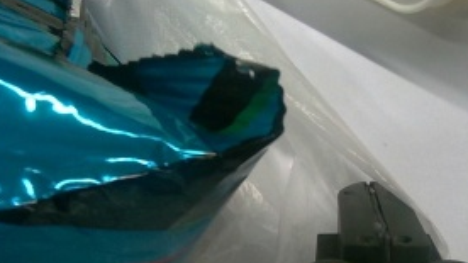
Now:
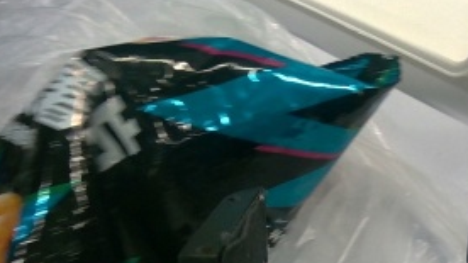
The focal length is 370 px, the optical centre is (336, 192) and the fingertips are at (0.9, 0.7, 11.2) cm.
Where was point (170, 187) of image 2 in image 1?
out of view
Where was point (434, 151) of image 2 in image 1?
[382, 141]
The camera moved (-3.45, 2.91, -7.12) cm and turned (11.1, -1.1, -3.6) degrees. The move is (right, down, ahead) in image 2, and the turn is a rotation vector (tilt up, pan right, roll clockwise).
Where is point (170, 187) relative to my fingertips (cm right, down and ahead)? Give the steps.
In image 1: out of view, so can't triangulate
Estimated depth ~ 13.2 cm
Right of the camera = (x - centre x) * depth / focal length = (170 - 336) * 13.2 / 370 = -5.9 cm
Down from the camera = (y - centre y) * depth / focal length = (187 - 192) * 13.2 / 370 = -0.2 cm
From the fingertips = (right, down, depth) - fingertips = (-5.9, -0.2, 13.2) - (0.9, 0.7, 11.2) = (-6.8, -0.9, 2.0) cm
Between the fingers? no
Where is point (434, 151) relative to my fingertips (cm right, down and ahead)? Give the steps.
In image 1: (382, 141)
Lens distortion: small
With the camera's turn undone = (382, 141) rotated by (-11.1, 1.1, 3.6) degrees = (390, 216)
Parallax in y = 216 - 151 = 65 px
Pixels from centre = 216 - 192 = 24 px
Depth = (focal length * move down - pixels from centre * move ahead) / parallax = (370 * 2.91 - 24 * (-7.12)) / 65 = (1076.7 - (-170.88)) / 65 = 1247.58 / 65 = 19.2 cm
Right of the camera = (x - centre x) * depth / focal length = (434 - 336) * 19.2 / 370 = 5.1 cm
Down from the camera = (y - centre y) * depth / focal length = (151 - 192) * 19.2 / 370 = -2.1 cm
From the fingertips = (right, down, depth) - fingertips = (5.1, -2.1, 19.2) - (0.9, 0.7, 11.2) = (4.2, -2.8, 8.0) cm
Between the fingers? no
